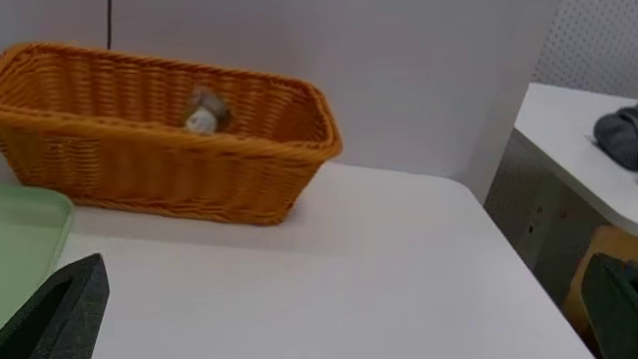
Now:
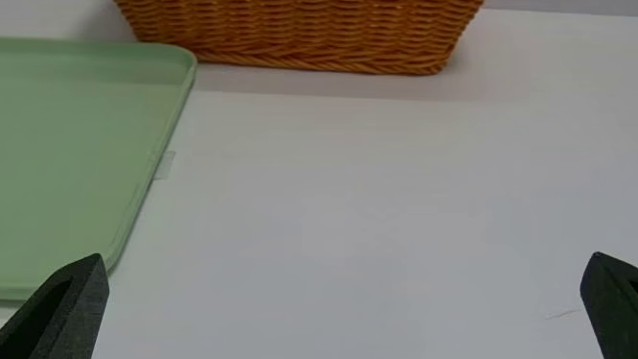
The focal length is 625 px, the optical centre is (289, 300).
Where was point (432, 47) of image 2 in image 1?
[274, 206]
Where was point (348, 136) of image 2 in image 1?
[204, 284]
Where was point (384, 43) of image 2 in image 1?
[235, 202]
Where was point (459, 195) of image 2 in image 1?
[289, 340]
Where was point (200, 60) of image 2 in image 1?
[75, 204]
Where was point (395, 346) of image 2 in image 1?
out of view
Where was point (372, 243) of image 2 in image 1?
out of view
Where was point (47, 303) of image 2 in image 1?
on the gripper
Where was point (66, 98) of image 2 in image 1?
out of view
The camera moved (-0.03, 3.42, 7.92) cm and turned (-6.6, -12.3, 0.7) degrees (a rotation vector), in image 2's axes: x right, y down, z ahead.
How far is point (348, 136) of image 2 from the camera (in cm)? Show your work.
In image 1: (204, 284)
Lens distortion: small
Without the rotation = (204, 284) rotated by (6.6, 12.3, -0.7) degrees = (338, 212)
Parallax in y = 212 - 136 = 76 px
Pixels from centre = 212 - 300 = -88 px
Depth = (focal length × move down - pixels from centre × move ahead) / parallax = (625 × 3.42 - (-88) × 7.92) / 76 = (2137.5 - (-696.96)) / 76 = 2834.46 / 76 = 37.3 cm
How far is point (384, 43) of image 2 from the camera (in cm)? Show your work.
In image 1: (235, 202)
Lens distortion: small
Without the rotation = (235, 202) rotated by (6.6, 12.3, -0.7) degrees = (369, 126)
Parallax in y = 126 - 43 = 83 px
Pixels from centre = 126 - 300 = -174 px
Depth = (focal length × move down - pixels from centre × move ahead) / parallax = (625 × 3.42 - (-174) × 7.92) / 83 = (2137.5 - (-1378.08)) / 83 = 3515.58 / 83 = 42.4 cm
